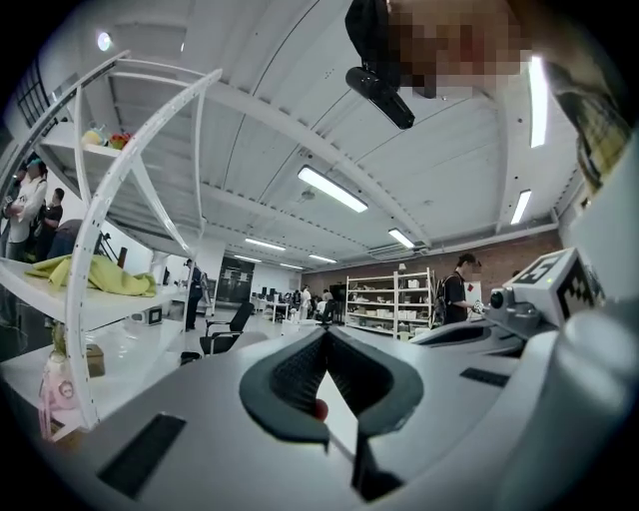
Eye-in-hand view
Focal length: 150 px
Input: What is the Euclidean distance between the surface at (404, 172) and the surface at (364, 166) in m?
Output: 0.62 metres
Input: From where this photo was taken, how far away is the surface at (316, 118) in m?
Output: 1.33 metres
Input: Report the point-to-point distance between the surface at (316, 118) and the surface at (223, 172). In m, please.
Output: 1.80 metres
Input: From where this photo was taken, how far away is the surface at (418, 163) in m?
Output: 1.71 metres
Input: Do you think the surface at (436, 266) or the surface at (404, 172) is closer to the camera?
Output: the surface at (404, 172)
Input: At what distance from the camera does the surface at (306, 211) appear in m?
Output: 3.27 metres
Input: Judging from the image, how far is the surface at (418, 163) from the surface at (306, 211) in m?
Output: 2.34 metres
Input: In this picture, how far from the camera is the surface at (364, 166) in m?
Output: 1.95 metres
